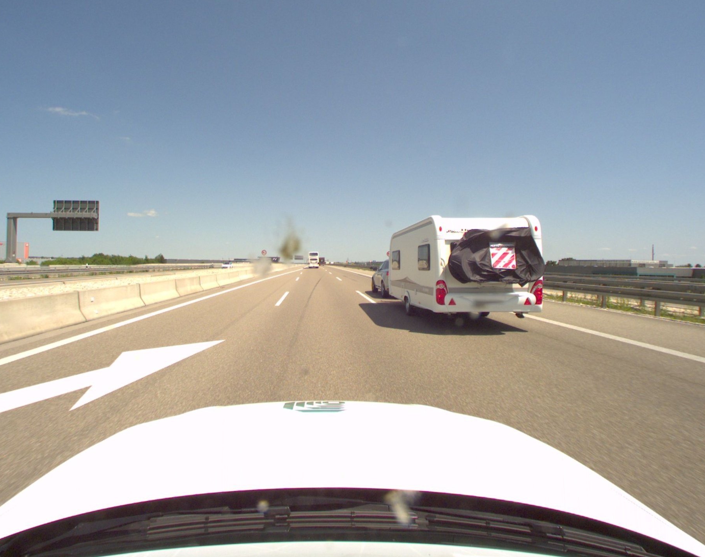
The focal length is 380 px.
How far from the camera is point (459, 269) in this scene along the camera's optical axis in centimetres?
724

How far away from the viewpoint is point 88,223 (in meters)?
45.2

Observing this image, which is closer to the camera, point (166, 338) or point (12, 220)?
point (166, 338)

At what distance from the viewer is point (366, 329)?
8.47m

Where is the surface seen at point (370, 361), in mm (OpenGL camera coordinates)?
(226, -1242, -5899)

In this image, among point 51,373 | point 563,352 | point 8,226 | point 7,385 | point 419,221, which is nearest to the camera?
point 7,385

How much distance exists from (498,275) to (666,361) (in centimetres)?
259

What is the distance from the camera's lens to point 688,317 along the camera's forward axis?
39.4 feet

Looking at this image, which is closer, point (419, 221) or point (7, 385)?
point (7, 385)

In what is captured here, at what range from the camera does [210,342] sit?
275 inches

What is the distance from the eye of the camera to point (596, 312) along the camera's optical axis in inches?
474

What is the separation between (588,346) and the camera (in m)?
7.30

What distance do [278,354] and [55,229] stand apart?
54.1m

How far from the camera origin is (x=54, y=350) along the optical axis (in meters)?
6.00

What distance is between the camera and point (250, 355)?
20.0ft

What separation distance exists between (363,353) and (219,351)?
2.44m

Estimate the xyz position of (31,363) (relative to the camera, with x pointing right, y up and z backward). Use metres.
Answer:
(-4.92, -1.29, -5.32)

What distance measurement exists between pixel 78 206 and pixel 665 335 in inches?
2214

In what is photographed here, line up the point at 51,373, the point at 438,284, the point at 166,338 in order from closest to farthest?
the point at 51,373
the point at 166,338
the point at 438,284

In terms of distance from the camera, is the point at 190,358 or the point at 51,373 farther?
the point at 190,358

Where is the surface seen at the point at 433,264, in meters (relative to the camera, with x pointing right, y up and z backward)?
(1.72, 0.31, -8.56)

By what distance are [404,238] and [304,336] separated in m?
4.91

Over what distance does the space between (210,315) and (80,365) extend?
5339mm
